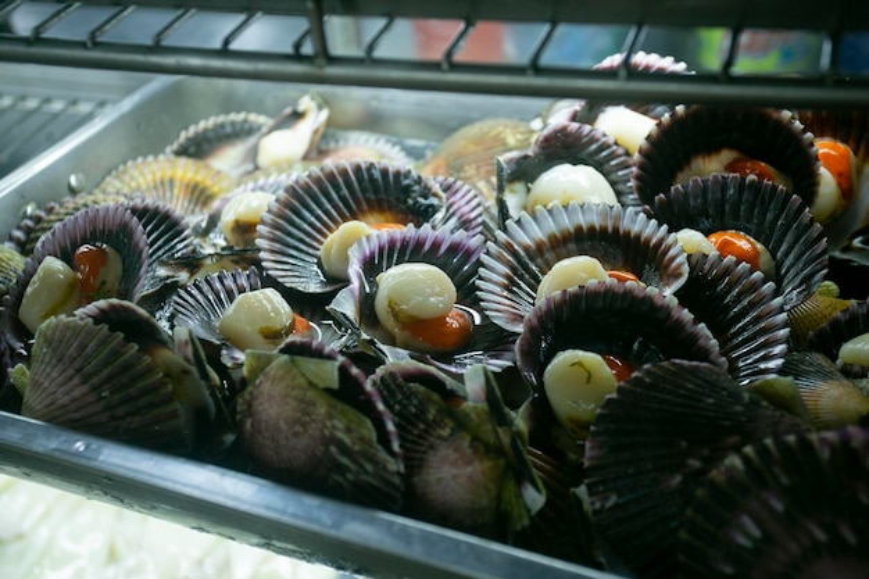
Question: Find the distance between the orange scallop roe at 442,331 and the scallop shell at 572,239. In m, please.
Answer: 0.067 m

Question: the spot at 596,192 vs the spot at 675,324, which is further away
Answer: The spot at 596,192

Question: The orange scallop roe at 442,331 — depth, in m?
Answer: 0.464 m

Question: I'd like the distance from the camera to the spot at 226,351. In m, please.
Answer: 0.459 m

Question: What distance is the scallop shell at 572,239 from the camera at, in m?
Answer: 0.477 m

